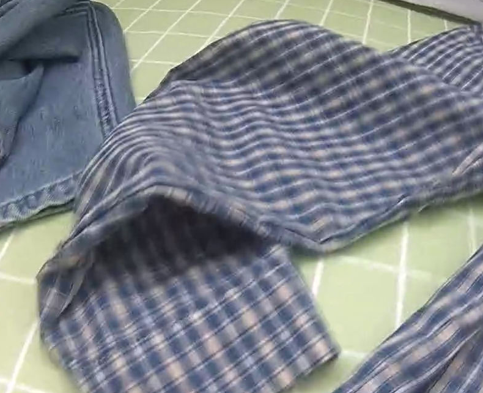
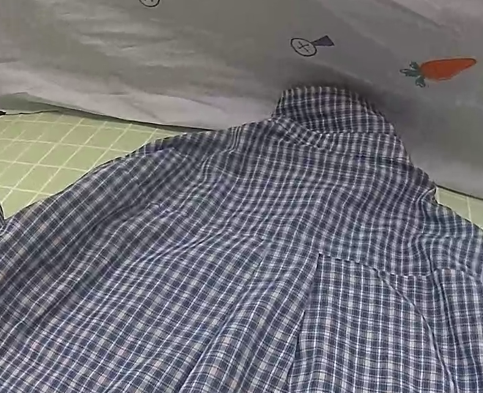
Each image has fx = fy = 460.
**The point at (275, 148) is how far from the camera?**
I'd estimate 18 inches.

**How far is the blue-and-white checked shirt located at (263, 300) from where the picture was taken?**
Looks like 13 inches.

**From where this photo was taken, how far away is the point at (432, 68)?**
Roughly 16 inches.

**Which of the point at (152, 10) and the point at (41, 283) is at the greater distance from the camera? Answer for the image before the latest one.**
The point at (152, 10) is further away.

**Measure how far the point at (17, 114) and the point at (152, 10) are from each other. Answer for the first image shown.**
roughly 7 inches

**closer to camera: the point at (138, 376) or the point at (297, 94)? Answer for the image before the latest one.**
The point at (138, 376), it seems.

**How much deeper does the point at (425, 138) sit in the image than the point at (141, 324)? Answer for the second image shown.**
By about 5 inches.

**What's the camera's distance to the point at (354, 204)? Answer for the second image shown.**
Around 16 inches.

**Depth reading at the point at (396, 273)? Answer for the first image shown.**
8 inches or so.

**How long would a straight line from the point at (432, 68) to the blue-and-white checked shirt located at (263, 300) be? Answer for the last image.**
11 inches or so.

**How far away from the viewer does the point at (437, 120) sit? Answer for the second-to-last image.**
Somewhere near 9 inches.

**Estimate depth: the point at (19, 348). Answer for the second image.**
Its depth is about 12 inches.

